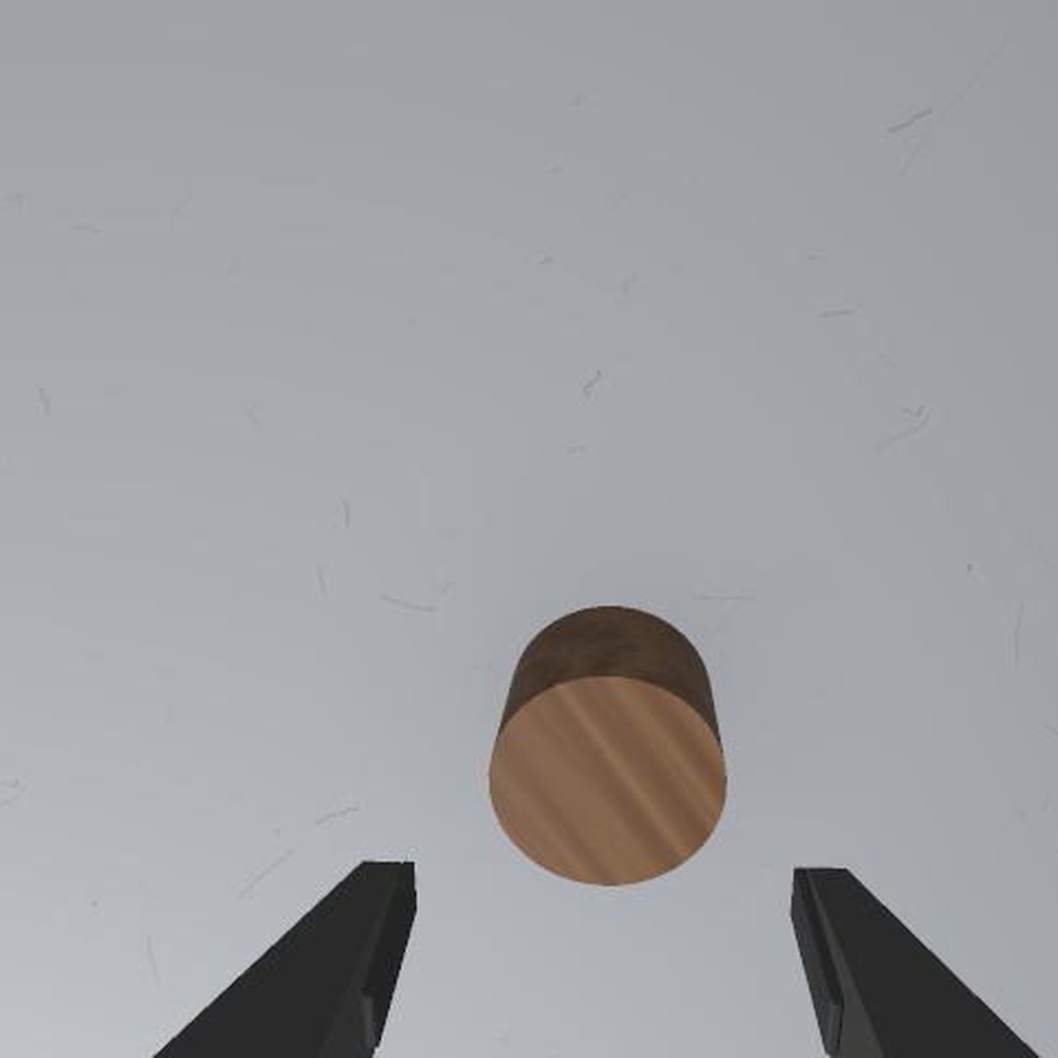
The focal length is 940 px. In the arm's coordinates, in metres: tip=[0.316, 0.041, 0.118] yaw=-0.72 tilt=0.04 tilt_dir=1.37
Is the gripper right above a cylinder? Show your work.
Cylinder: pixel (609, 750)
Spot straight below the gripper: (607, 791)
Error right in the picture: about 0.001 m
Error up in the picture: about 0.008 m
Picture right, in the arm's axes = (cos(yaw), sin(yaw)) = (cos(-0.72), sin(-0.72)) = (0.752, -0.659)
Picture up, in the arm's axes = (-sin(yaw), cos(yaw)) = (0.659, 0.752)
Move = error right * picture right + error up * picture up = 0.001 * (0.752, -0.659) + 0.008 * (0.659, 0.752) = (0.006, 0.005) m
Goal = tip + move = (0.316, 0.041) + (0.006, 0.005) = (0.322, 0.046) m
Distance to move = sqrt(0.006^2 + 0.005^2) = 0.008 m
Lined up (within 0.02 m)? 0.008 < 0.02, so yes
